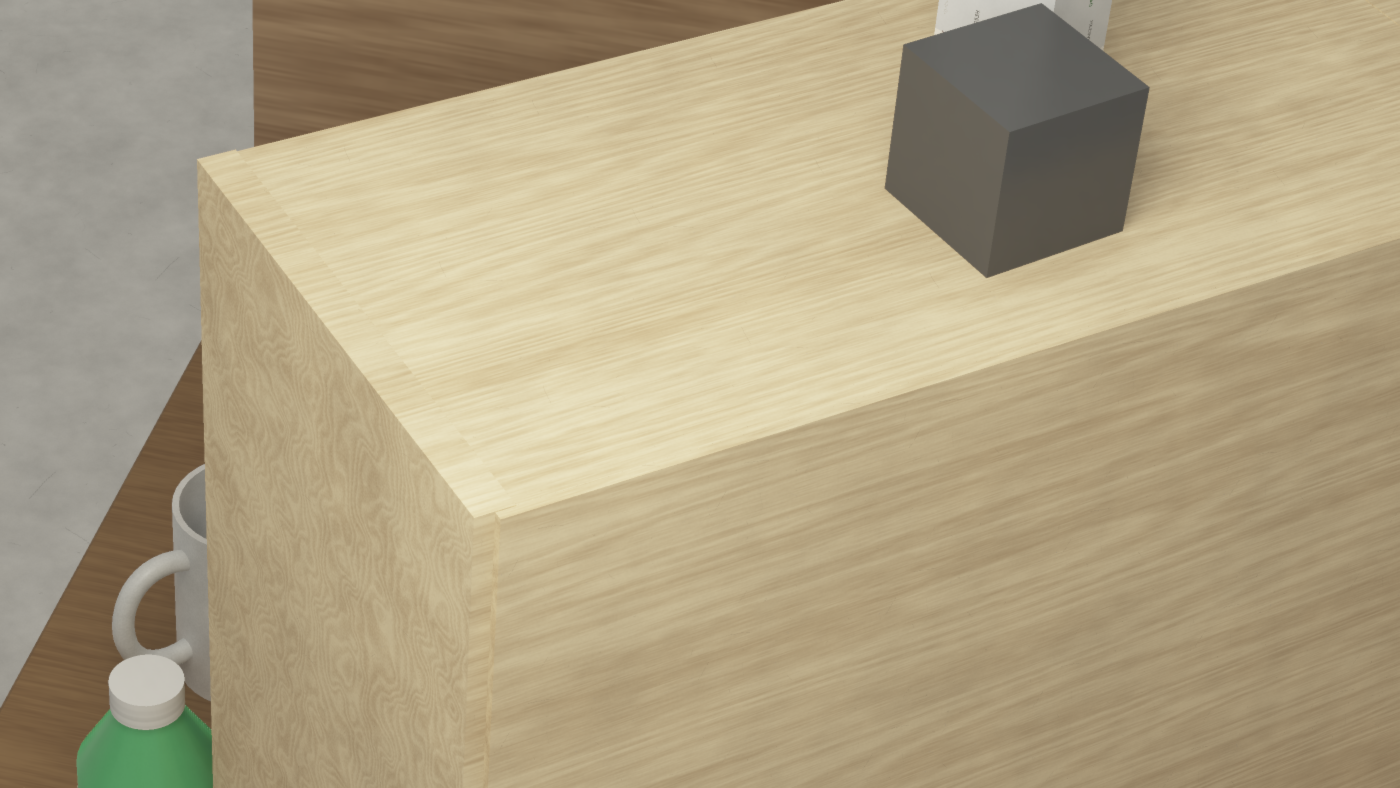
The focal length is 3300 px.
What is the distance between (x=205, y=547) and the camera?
146.2 centimetres

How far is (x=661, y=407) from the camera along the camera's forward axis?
104.7 cm

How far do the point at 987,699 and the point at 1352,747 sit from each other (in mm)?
223

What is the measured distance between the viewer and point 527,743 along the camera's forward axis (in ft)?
3.500

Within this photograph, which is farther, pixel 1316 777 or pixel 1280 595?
pixel 1316 777

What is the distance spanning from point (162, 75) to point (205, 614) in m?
1.739

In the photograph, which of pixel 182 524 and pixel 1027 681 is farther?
pixel 182 524

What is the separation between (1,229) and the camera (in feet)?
9.651

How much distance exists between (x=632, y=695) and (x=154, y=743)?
12.39 inches

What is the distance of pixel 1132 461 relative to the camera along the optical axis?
1147 millimetres

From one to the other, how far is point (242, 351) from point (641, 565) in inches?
7.35

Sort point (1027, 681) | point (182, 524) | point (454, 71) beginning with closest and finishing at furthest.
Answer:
point (1027, 681) → point (182, 524) → point (454, 71)

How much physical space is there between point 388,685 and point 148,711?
23.8cm

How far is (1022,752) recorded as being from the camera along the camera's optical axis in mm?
1216

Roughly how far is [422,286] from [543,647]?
0.131m

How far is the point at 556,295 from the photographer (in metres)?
1.090

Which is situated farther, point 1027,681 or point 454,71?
point 454,71

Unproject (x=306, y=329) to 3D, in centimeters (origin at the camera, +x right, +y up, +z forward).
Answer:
(-12.9, 2.1, 108.4)

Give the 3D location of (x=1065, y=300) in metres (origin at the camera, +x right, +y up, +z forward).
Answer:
(0.123, 0.031, 1.108)

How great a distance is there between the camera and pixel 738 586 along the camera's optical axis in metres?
1.076

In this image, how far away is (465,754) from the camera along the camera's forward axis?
1.060 metres

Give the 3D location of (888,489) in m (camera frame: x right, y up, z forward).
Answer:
(0.062, -0.031, 1.086)

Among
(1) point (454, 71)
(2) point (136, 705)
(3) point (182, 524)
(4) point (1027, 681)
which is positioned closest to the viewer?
(4) point (1027, 681)
